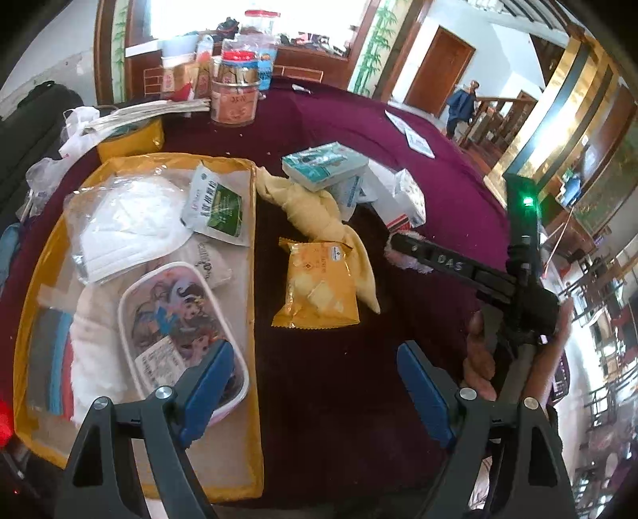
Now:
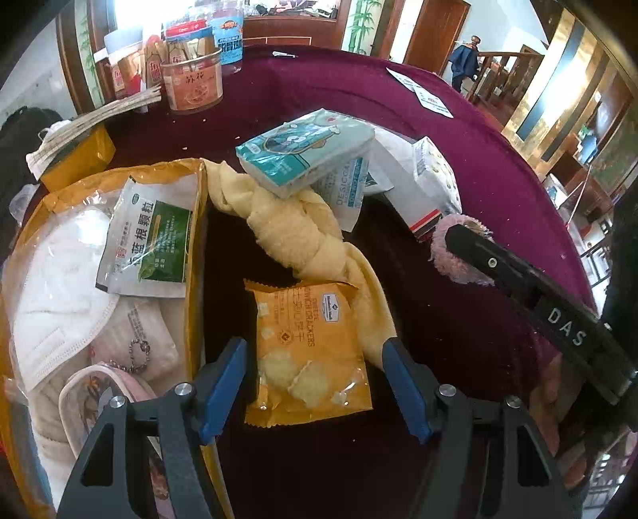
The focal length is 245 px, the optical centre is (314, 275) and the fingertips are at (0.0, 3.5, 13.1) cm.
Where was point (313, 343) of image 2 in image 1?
[325, 271]
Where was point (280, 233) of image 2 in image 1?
[306, 212]
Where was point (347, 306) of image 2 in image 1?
[345, 256]
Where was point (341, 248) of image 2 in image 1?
[342, 227]
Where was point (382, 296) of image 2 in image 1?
[365, 254]
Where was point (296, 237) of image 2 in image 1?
[315, 216]
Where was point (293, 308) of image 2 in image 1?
[313, 251]
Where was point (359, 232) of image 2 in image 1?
[351, 225]
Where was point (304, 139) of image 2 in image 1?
[327, 160]
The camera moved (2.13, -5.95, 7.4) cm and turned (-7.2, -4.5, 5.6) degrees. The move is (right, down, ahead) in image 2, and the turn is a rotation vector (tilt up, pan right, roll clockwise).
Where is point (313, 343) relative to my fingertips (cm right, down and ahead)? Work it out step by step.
Match in image 1: (325, 271)
Lens distortion: small
Corrected for the turn = (325, 271) rotated by (7.2, 4.5, -5.6) degrees = (343, 238)
Parallax in y = 238 - 343 = -105 px
Pixels from centre = 238 - 275 = -37 px
Depth = (focal length * move down - pixels from centre * move ahead) / parallax = (245 * (-5.95) - (-37) * 7.4) / (-105) = (-1457.75 - (-273.8)) / (-105) = -1183.95 / (-105) = 11.3 cm
Right of the camera ≈ -0.1 cm
Down from the camera ≈ 3.3 cm
From the fingertips = (right, down, depth) - fingertips = (-0.1, 3.3, 11.3) - (0.0, 3.5, 13.1) = (-0.1, -0.2, -1.8) cm
Between the fingers? yes
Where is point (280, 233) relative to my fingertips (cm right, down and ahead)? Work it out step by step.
Match in image 1: (306, 212)
Lens distortion: small
Corrected for the turn = (306, 212) rotated by (7.2, 4.5, -5.6) degrees = (317, 178)
Parallax in y = 178 - 233 = -55 px
Pixels from centre = 178 - 275 = -97 px
Depth = (focal length * move down - pixels from centre * move ahead) / parallax = (245 * (-5.95) - (-97) * 7.4) / (-55) = (-1457.75 - (-717.8)) / (-55) = -739.95 / (-55) = 13.5 cm
Right of the camera = (x - centre x) * depth / focal length = (280 - 314) * 13.5 / 245 = -1.9 cm
Down from the camera = (y - centre y) * depth / focal length = (233 - 275) * 13.5 / 245 = -2.3 cm
From the fingertips = (right, down, depth) - fingertips = (-1.9, -2.3, 13.5) - (0.0, 3.5, 13.1) = (-1.9, -5.8, 0.4) cm
Between the fingers? no
